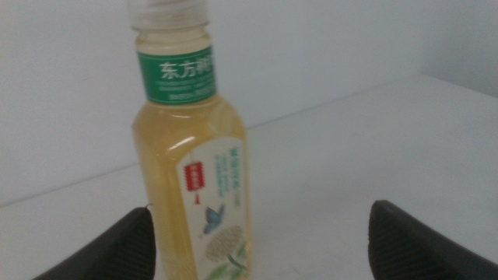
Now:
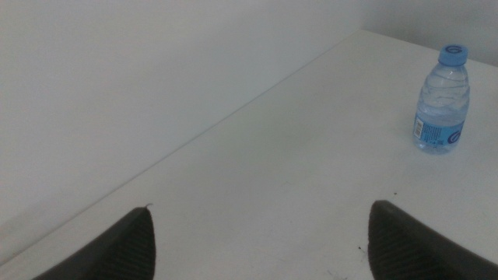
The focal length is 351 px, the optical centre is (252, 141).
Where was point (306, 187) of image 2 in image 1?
[331, 269]
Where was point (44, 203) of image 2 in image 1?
out of view
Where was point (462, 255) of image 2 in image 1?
on the gripper
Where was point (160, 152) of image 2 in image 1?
[93, 153]
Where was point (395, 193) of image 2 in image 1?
out of view
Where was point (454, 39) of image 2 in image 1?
out of view
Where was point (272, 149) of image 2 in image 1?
[277, 188]
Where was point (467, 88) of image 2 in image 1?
out of view
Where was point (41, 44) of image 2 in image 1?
out of view
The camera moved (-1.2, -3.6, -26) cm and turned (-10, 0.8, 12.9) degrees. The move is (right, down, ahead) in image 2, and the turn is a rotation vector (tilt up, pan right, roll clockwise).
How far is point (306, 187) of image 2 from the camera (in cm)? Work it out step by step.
Match in image 1: (331, 269)
Lens distortion: small
Corrected for the turn = (331, 269) rotated by (10, -0.8, -12.9) degrees = (341, 184)
Disparity in x = 341 - 306 = 35 px
Pixels from centre = 341 - 252 = 89 px
Depth = (focal length · move right - pixels from centre · move ahead) / disparity = (351 · (-1.2) - 89 · (-26)) / 35 = (-421.2 - (-2314)) / 35 = 1892.8 / 35 = 54.1 cm
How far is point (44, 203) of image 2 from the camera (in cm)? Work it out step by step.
Match in image 1: out of view, so can't triangulate
Depth by eye ≈ 54.6 cm
